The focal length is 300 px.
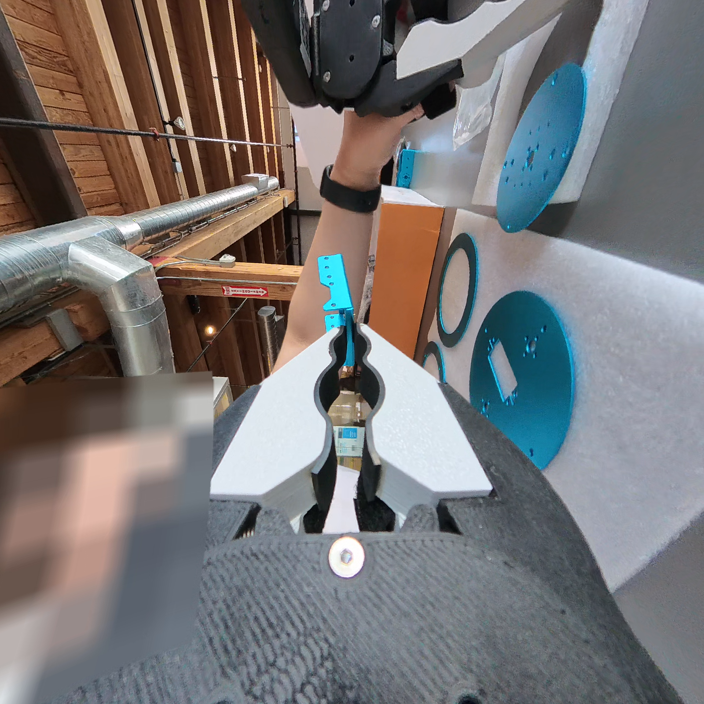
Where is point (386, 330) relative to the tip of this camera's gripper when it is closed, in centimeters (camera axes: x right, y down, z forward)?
(5.8, -2.2, 33.7)

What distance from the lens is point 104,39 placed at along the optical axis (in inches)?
102.46

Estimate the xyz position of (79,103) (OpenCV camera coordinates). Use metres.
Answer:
(-2.518, -2.292, 2.725)

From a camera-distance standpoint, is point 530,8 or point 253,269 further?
point 253,269

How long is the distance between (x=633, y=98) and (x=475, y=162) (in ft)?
0.612

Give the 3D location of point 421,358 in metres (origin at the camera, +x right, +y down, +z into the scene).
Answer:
(0.111, 0.010, 0.473)

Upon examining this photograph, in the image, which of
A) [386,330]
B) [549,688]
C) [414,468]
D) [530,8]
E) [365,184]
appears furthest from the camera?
[386,330]

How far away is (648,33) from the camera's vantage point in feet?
0.394

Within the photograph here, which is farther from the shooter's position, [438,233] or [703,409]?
[438,233]

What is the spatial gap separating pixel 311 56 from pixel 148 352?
2.737 m

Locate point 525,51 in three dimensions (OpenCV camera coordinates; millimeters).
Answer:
(115, -200, 196)

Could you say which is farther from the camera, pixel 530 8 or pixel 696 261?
pixel 530 8

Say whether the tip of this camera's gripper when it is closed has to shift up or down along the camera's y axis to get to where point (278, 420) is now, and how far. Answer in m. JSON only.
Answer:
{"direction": "down", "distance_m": 0.032}

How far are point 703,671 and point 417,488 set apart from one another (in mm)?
116

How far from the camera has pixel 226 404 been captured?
3888 millimetres

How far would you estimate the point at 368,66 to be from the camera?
0.641 ft

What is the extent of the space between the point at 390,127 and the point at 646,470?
0.275 metres

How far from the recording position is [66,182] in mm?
2282

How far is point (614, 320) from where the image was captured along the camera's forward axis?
0.404ft

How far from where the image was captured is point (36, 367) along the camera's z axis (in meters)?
2.233

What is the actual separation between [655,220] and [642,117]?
0.046 meters

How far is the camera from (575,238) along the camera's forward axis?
0.154m

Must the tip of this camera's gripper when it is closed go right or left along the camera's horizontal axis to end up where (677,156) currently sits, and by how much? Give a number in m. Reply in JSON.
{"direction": "right", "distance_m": 0.119}

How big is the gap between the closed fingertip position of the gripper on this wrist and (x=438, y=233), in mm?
318

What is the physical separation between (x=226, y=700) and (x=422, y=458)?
5.1 cm

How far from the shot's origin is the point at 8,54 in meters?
1.867

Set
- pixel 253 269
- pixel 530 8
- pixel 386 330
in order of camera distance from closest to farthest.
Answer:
pixel 530 8 → pixel 386 330 → pixel 253 269
